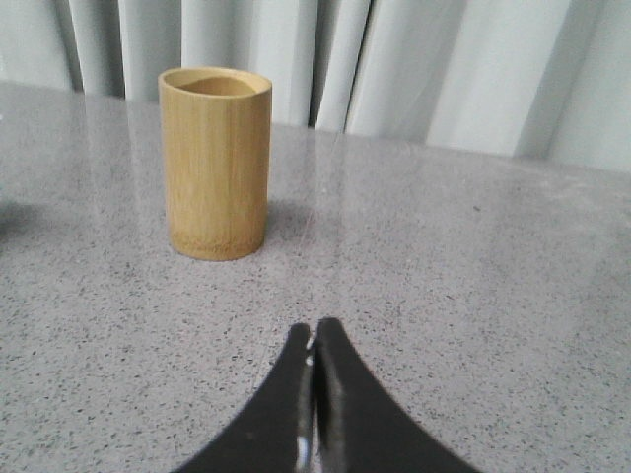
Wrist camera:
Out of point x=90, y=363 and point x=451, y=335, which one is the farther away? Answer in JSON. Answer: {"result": "point x=451, y=335"}
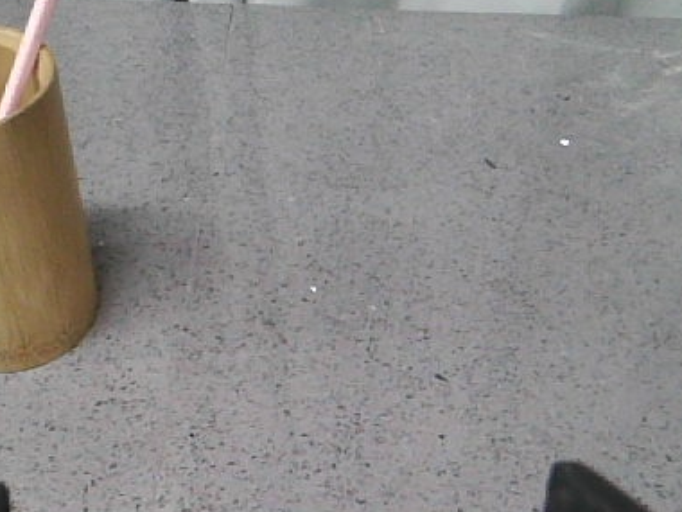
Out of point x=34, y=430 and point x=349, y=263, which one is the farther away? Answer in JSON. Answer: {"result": "point x=349, y=263"}
